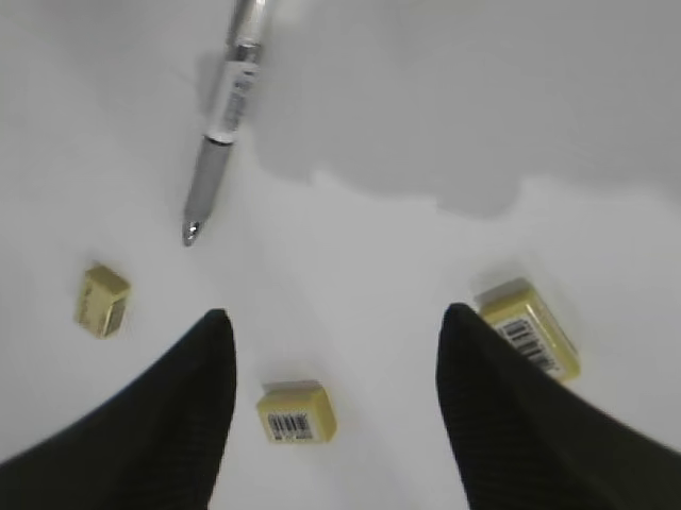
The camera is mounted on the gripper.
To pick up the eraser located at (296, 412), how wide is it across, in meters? 0.035
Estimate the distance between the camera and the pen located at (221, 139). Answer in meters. 0.214
